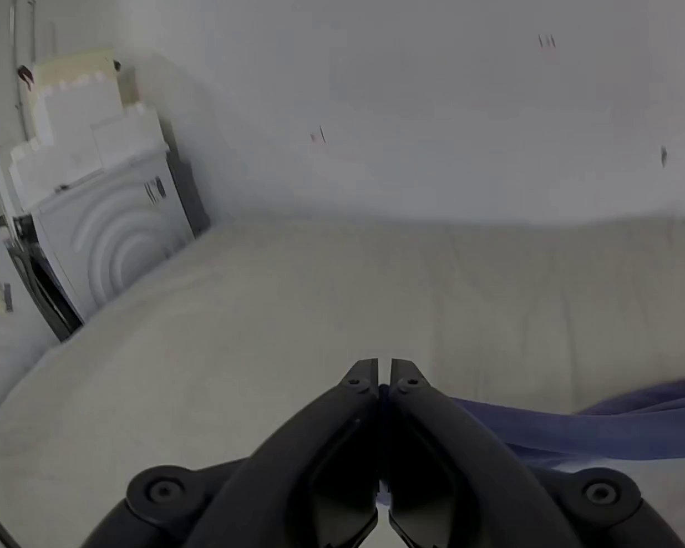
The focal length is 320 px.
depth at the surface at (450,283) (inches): 22
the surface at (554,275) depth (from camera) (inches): 20
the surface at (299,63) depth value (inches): 29
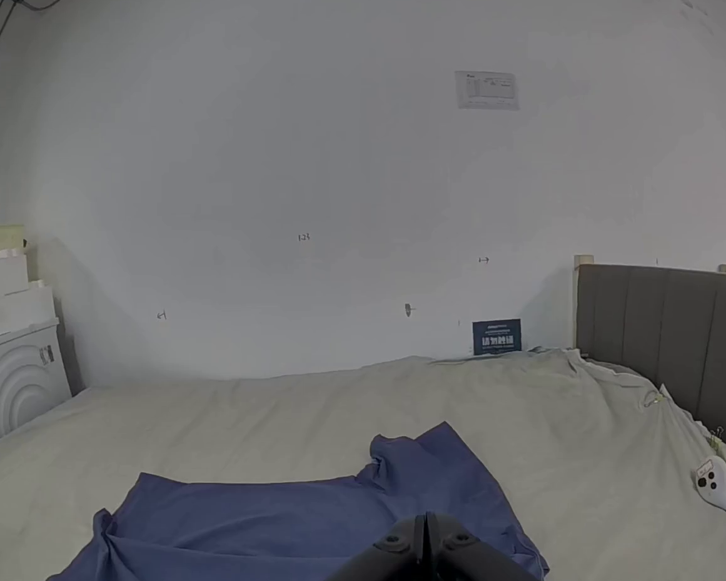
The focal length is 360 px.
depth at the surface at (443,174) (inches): 46
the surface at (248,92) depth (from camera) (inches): 48
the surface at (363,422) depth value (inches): 28
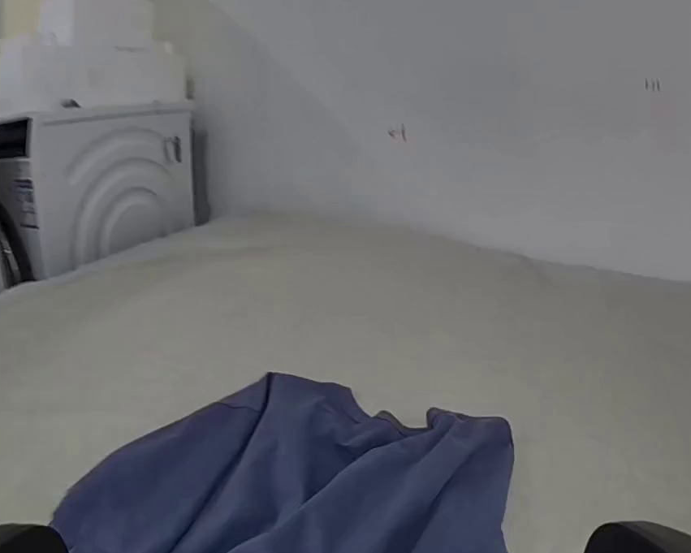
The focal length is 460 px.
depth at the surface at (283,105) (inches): 50
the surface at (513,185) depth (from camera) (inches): 44
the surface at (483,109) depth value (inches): 42
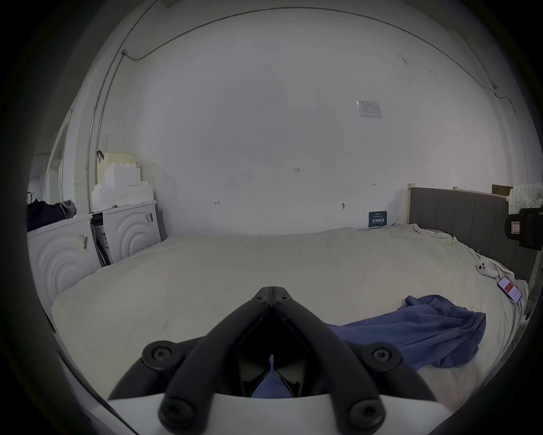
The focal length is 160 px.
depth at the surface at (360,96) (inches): 37
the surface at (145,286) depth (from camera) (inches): 19
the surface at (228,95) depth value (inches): 41
